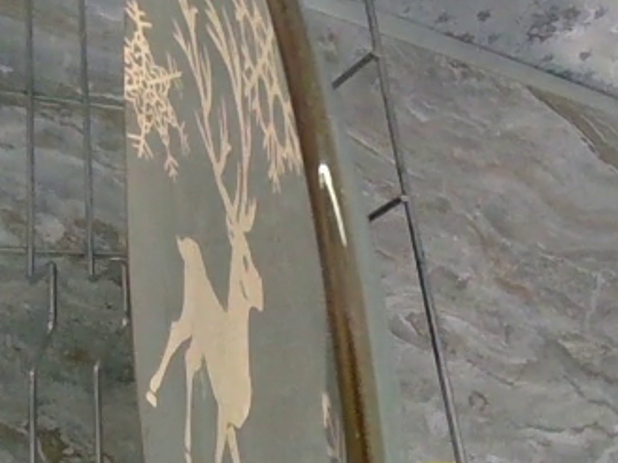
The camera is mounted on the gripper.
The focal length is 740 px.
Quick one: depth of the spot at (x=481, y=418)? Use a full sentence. The spot at (x=481, y=418) is at a depth of 44.7 cm.
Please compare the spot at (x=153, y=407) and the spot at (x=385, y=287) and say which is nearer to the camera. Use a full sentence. Weighing the spot at (x=153, y=407) against the spot at (x=385, y=287) for camera distance, the nearer is the spot at (x=153, y=407).
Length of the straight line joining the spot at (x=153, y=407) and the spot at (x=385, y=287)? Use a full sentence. Measured point to point, the spot at (x=153, y=407) and the spot at (x=385, y=287) are 22.9 cm apart.
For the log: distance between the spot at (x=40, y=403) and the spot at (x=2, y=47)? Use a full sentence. In the real scene, the spot at (x=40, y=403) and the spot at (x=2, y=47) are separated by 18.5 cm, point to point.
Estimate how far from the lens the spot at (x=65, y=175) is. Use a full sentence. The spot at (x=65, y=175) has a depth from the camera of 38.7 cm.
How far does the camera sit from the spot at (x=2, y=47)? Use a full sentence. Seen from the camera, the spot at (x=2, y=47) lies at a depth of 39.8 cm.
